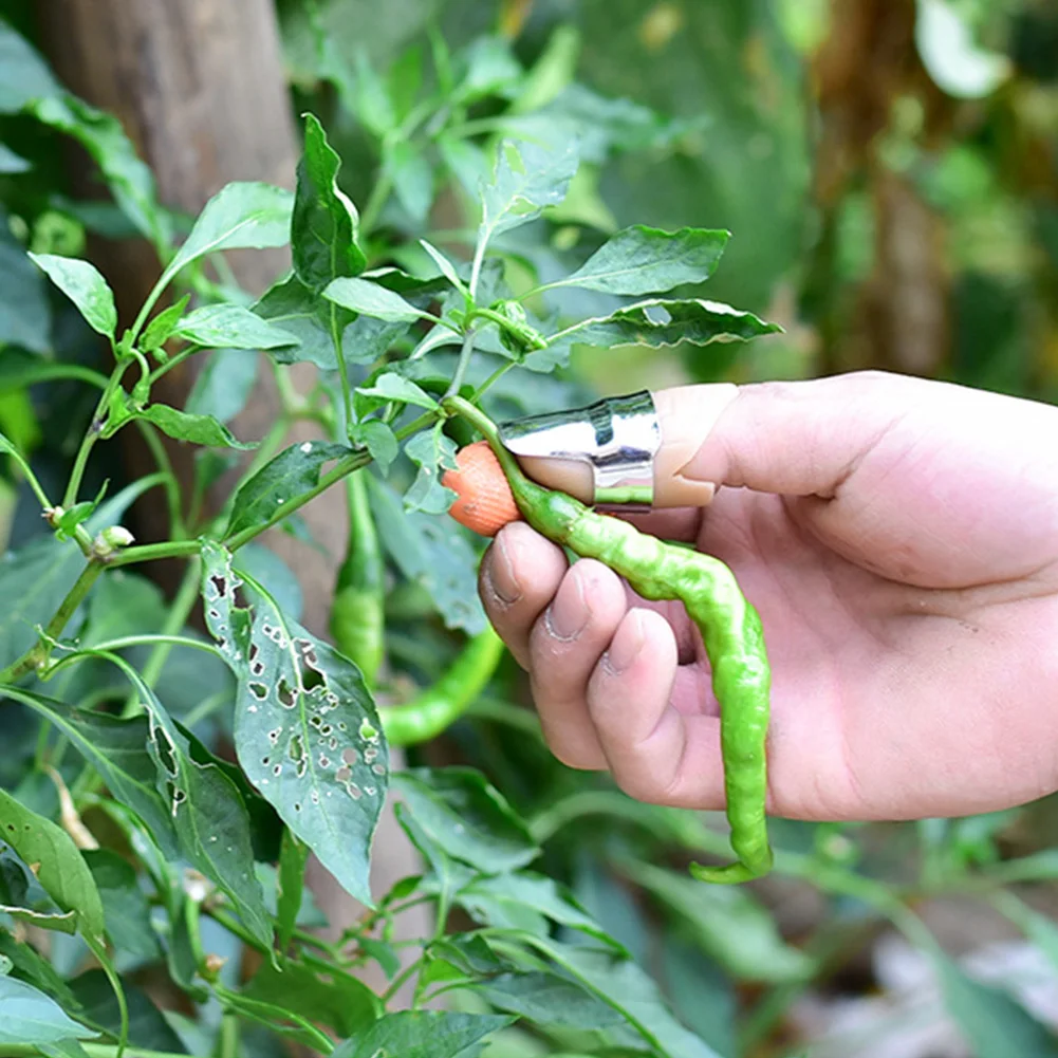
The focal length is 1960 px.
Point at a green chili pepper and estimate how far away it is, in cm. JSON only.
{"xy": [702, 609], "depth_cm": 47.3}
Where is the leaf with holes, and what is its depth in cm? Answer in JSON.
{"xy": [300, 726], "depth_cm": 43.1}
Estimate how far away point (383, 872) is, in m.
0.642
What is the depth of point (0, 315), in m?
0.592
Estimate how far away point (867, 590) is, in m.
0.551
